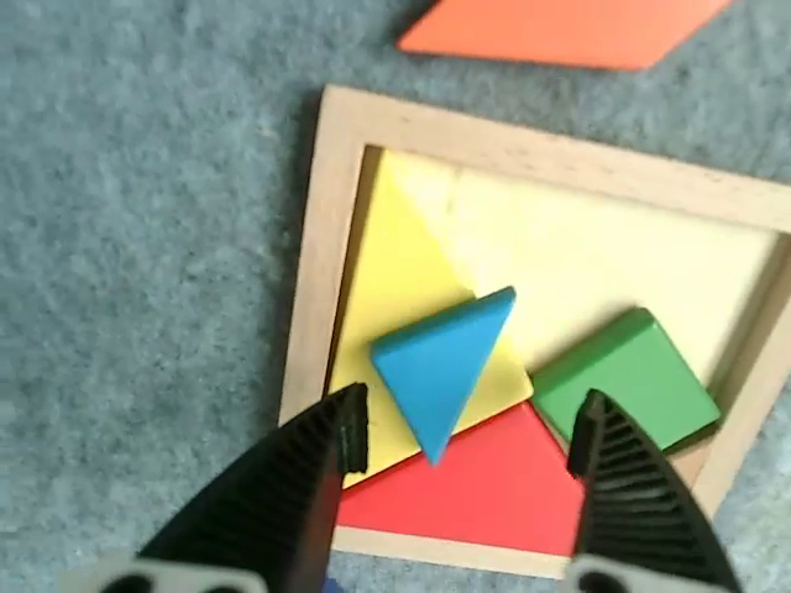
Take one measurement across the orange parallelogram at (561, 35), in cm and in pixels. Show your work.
True size ≈ 5.4 cm
Opposite edges: (402, 35), (691, 35)
Size in the image = 691 − 402 = 289 px
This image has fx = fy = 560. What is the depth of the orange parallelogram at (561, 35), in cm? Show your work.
Distance from the camera = focal length × true size / size in the image = 560 × 5.4 / 289 = 10.5 cm
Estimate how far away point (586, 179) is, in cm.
11.8
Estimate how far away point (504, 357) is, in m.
0.129
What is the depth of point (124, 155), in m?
0.120
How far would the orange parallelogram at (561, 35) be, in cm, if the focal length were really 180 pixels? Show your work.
Distance from the camera = focal length × true size / size in the image = 180 × 5.4 / 289 = 3.4 cm
